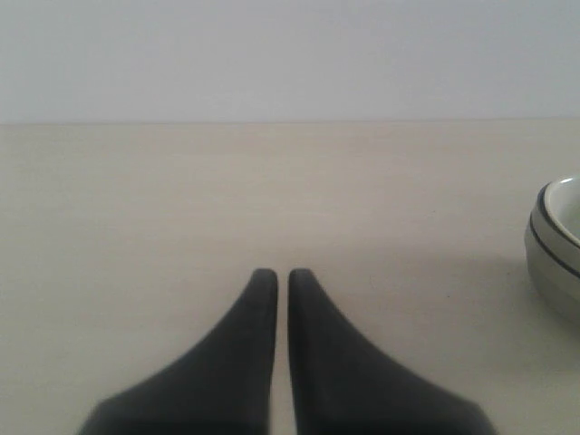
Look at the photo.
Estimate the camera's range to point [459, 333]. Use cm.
33.9

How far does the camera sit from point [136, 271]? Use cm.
41.3

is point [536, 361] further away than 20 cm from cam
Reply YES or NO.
YES

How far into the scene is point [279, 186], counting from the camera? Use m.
0.530

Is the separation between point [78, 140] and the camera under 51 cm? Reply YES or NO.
NO

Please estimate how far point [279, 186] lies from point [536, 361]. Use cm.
31.0

